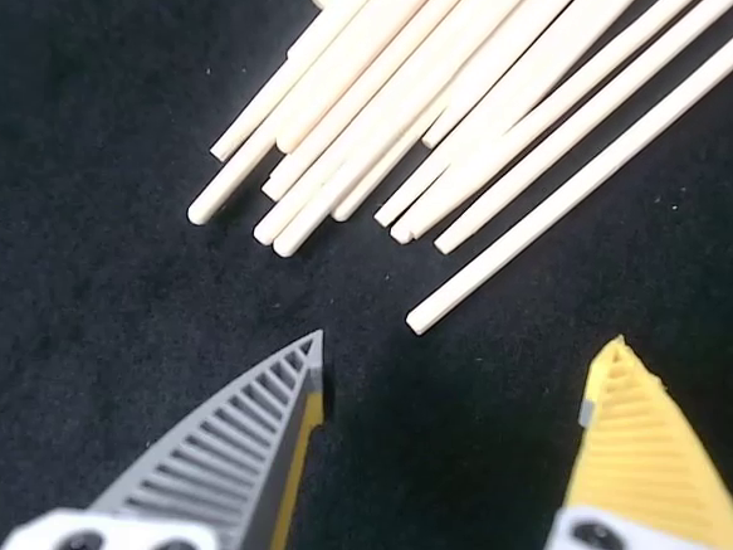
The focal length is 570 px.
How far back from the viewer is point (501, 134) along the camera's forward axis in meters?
0.145

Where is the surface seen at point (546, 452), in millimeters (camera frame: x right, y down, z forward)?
(43, 42, 138)

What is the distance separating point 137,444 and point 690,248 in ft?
0.492

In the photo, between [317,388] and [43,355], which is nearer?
[317,388]

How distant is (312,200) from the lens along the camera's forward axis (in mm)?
149

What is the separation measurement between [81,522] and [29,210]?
0.426 feet

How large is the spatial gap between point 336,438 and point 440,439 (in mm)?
26

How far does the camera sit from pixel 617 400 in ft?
0.366

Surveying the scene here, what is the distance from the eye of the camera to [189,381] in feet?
0.508

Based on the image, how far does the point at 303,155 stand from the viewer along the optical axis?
0.152 metres

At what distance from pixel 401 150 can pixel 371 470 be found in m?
0.082

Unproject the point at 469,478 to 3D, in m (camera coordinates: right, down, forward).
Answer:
(0.025, 0.049, 0.140)

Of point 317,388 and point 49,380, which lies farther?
point 49,380

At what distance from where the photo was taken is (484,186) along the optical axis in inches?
5.73

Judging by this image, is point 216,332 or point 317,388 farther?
point 216,332

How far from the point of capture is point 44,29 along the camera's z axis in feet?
0.590

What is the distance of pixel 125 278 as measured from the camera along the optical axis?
16.3cm

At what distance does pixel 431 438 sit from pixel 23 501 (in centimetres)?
11.4

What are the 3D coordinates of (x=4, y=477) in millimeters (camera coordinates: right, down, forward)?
(-102, 57, 160)

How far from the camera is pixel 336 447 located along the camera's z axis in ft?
0.479

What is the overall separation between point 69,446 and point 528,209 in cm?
13.9
